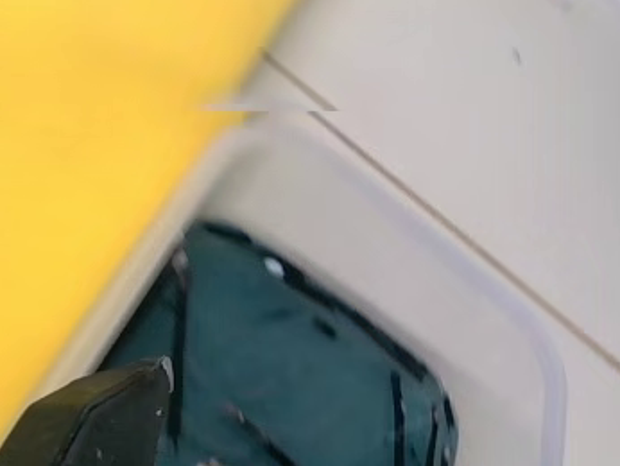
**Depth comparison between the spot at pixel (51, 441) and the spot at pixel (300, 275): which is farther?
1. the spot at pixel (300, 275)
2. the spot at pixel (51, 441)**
1

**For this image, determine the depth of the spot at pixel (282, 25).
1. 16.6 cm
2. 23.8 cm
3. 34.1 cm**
3

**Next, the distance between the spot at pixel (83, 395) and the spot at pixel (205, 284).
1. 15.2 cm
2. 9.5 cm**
1

